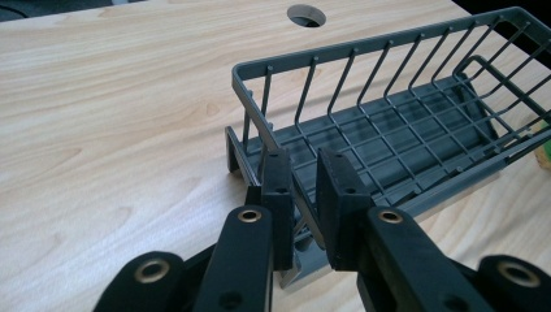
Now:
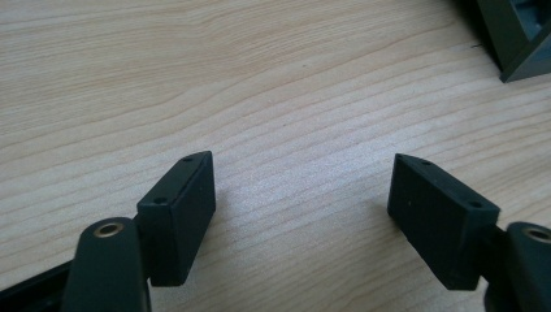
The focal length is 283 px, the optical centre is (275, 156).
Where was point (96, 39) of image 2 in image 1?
out of view
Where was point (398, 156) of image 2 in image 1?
on the gripper
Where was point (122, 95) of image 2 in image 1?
out of view
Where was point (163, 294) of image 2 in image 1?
out of view
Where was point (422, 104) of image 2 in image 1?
out of view
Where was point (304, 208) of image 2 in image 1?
out of view
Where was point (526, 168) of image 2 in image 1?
out of view
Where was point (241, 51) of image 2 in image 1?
out of view
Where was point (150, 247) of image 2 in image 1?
on the gripper
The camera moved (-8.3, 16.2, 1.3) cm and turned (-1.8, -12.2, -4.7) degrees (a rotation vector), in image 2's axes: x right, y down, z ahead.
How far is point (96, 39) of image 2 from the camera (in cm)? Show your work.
Same point in image 1: out of view, so can't triangulate
Estimated depth: about 15.4 cm
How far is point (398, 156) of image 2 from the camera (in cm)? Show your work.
Same point in image 1: it moves with the camera, so can't triangulate
Estimated depth: about 8.6 cm
